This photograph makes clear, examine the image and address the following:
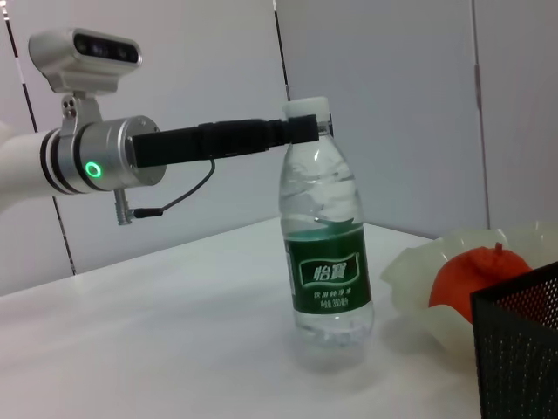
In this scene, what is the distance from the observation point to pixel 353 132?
2.561ft

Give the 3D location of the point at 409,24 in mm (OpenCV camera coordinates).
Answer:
(148, -221, 634)

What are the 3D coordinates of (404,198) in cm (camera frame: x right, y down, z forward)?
(16.4, -1.7, 71.9)

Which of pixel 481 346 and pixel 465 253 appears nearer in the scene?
pixel 481 346

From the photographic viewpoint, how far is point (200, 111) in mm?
852

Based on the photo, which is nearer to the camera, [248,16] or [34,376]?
[34,376]

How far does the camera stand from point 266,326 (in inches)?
20.23

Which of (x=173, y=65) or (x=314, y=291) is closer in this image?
(x=314, y=291)

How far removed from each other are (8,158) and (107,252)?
41.7 centimetres

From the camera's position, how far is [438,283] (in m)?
0.425

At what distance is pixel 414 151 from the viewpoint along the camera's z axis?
681 millimetres

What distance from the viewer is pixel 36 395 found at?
1.484 feet

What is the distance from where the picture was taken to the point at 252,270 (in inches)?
26.74

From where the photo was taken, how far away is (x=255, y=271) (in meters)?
0.677

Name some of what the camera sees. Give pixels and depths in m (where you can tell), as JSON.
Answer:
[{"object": "clear bottle", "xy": [327, 253]}, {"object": "black mesh pen holder", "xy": [520, 350]}, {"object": "translucent fruit plate", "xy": [418, 278], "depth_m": 0.469}, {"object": "orange", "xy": [472, 275], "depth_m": 0.413}]

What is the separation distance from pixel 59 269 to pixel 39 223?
77 millimetres

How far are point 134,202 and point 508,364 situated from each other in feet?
2.242

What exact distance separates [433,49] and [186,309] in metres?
0.407
